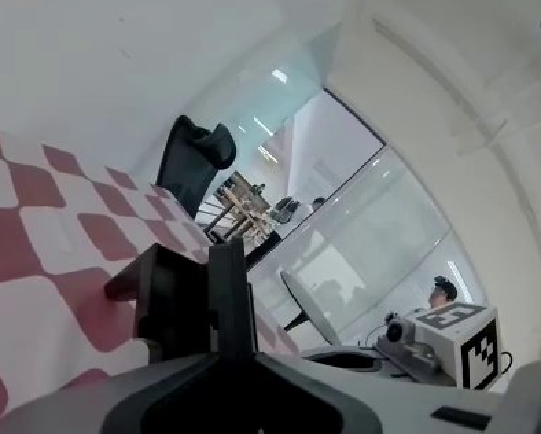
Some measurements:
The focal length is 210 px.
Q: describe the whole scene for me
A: Tilted wide-angle view of an office-like room with white walls and glass panels, seen past a black gripper. A red and white checkered surface fills the left side, with a dark chair and a cluttered table further back. On the right there's a white box with black square marker patterns, and a person's head is visible behind it.
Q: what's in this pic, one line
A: A gripper-mounted camera's tilted view of a checkered surface in a bright room, with an office chair, glass panels and a marker-covered box.
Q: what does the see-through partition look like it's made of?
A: It looks like glass.
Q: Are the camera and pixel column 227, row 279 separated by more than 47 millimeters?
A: yep
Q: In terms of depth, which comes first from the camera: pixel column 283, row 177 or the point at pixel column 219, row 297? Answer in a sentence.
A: The point at pixel column 219, row 297 is closer to the camera.
